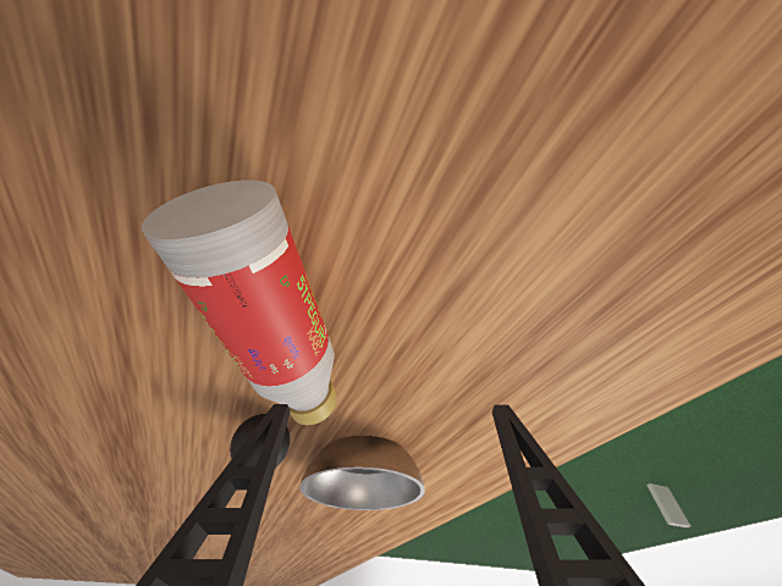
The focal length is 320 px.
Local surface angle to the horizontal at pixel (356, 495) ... 70°
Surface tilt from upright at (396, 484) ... 28°
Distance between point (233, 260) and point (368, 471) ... 11.7 inches
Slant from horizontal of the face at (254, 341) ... 10°
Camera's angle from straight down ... 41°
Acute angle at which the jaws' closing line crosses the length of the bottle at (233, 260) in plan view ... 84°
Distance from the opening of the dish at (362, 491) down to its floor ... 1.1 inches
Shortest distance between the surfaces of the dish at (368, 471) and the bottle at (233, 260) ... 3.2 inches
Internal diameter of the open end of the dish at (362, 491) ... 4.1 inches
